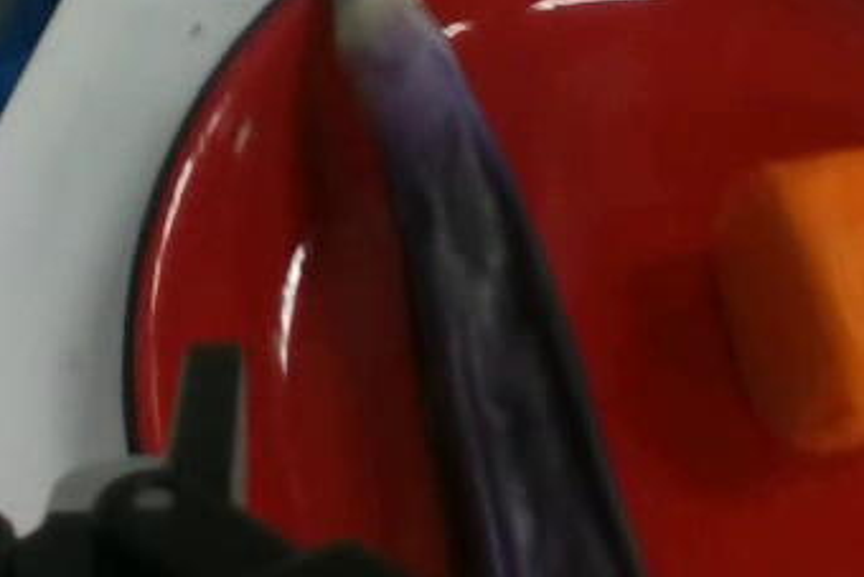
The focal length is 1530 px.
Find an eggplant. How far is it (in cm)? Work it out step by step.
Position in the image: (473, 303)
Endpoints: (410, 301), (544, 261)
Size in the image = sqrt((544 - 410)**2 + (301 - 261)**2) = 140 px
True size ~ 2.9 cm
Distance from the camera = focal length * true size / size in the image = 1530 * 2.9 / 140 = 31.7 cm
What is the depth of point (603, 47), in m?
0.380
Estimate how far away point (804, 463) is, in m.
0.337
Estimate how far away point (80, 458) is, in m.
0.360
